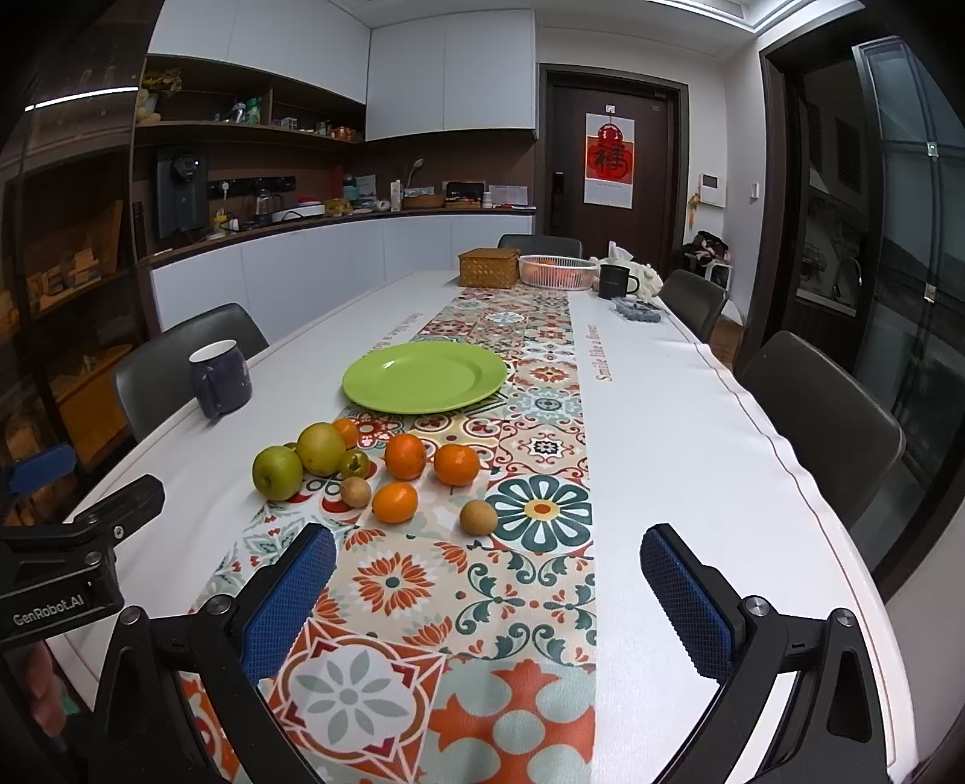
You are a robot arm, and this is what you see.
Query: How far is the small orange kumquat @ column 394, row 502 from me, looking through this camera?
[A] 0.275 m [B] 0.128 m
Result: [A]
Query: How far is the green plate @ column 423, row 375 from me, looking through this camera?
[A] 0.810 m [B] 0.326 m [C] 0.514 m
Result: [C]
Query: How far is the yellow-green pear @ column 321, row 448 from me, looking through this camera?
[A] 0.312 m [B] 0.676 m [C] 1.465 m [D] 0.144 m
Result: [A]
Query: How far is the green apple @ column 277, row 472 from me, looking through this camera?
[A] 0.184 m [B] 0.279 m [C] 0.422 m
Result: [B]
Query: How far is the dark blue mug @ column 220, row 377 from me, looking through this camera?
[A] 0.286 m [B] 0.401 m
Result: [B]
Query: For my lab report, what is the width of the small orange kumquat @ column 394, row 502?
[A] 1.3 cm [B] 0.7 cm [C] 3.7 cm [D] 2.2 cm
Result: [C]
